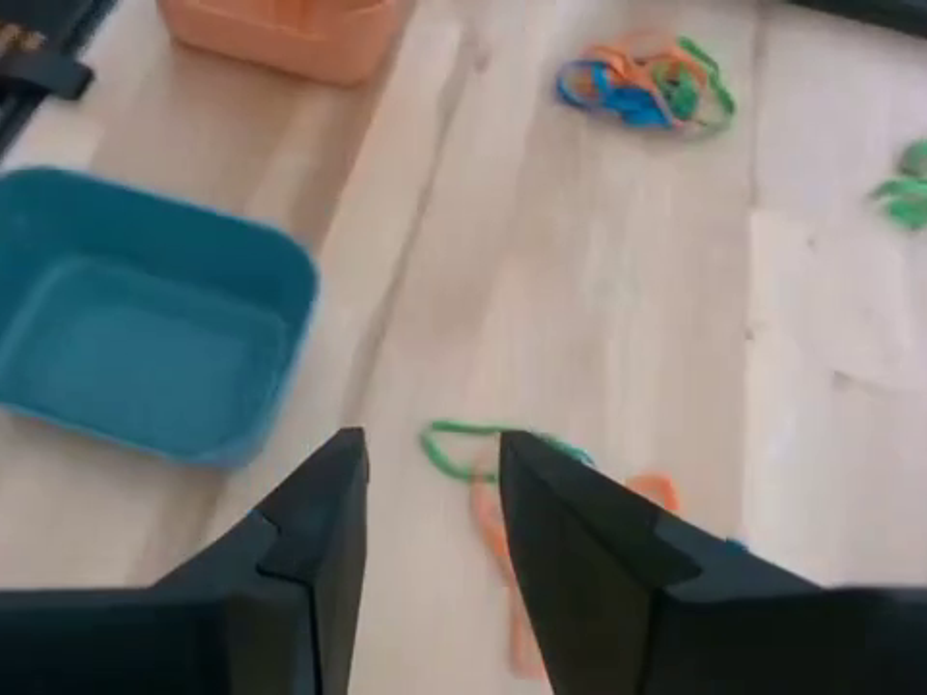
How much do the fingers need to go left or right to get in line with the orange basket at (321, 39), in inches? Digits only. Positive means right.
-1.6
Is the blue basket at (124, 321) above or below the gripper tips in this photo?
Above
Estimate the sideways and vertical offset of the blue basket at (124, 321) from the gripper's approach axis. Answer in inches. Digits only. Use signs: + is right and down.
[-5.2, 1.5]
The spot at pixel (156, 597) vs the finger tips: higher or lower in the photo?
Lower
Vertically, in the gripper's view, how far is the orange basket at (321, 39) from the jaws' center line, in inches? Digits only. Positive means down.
-3.8
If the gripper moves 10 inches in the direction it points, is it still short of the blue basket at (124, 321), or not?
No
